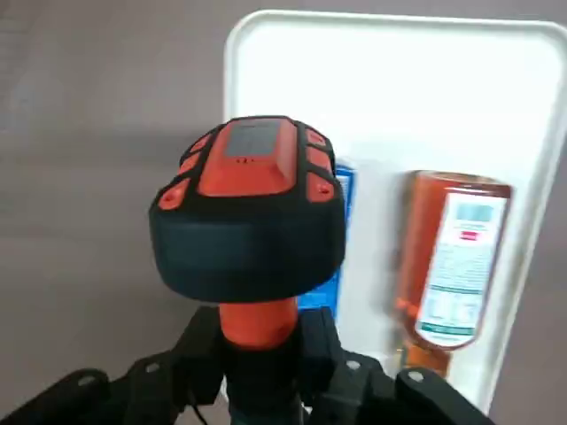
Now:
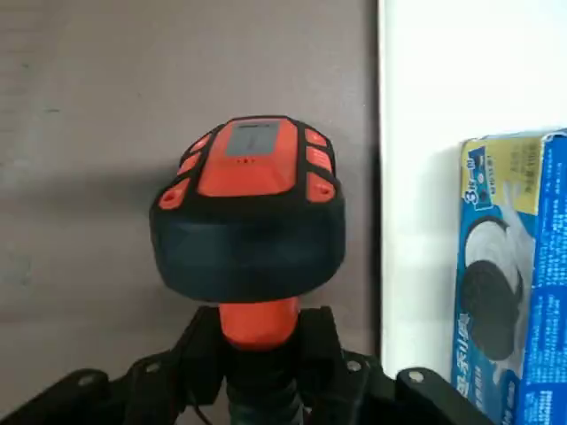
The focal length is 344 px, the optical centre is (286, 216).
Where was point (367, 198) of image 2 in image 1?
hidden
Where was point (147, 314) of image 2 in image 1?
[80, 242]
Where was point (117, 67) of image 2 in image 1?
[66, 77]
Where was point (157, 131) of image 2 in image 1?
[90, 122]
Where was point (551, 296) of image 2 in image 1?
hidden
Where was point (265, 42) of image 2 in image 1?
[160, 73]
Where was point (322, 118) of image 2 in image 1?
[195, 128]
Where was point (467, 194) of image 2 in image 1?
hidden
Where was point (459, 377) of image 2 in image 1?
hidden
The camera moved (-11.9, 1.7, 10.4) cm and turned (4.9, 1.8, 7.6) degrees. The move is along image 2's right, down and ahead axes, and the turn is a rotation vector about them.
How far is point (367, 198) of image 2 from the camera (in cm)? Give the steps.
Match in image 1: hidden, so can't triangulate
Depth ≈ 20.6 cm
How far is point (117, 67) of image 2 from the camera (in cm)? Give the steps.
Match in image 1: (66, 77)
Lens distortion: small
Corrected for the turn = (66, 77) rotated by (-4.9, -1.8, -7.6) degrees = (42, 138)
Disparity in x = 42 − 117 = -75 px
Pixels from centre = 42 − 286 = -244 px
Depth = (focal length × move right − pixels from centre × move ahead) / disparity = (344 × (-11.9) − (-244) × 10.4) / (-75) = (-4093.6 − (-2537.6)) / (-75) = -1556 / (-75) = 20.7 cm
